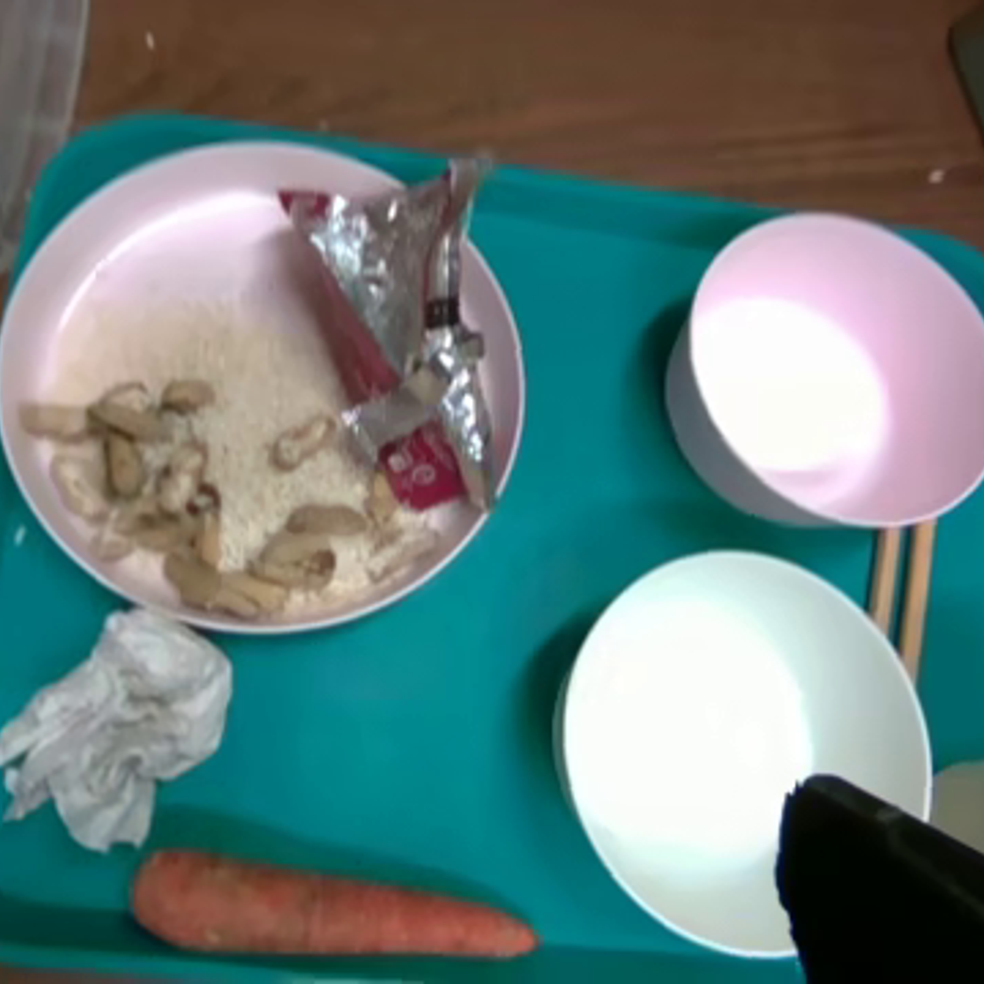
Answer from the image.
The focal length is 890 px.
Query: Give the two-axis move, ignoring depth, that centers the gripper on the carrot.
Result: left by 4.2 centimetres, down by 14.9 centimetres
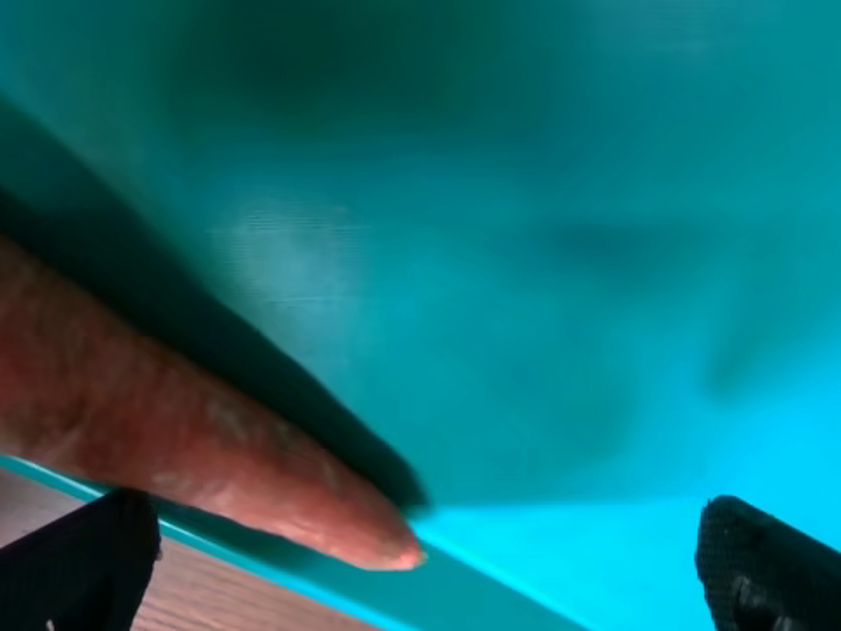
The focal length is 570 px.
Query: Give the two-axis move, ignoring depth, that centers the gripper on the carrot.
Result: left by 5.1 centimetres, up by 3.5 centimetres
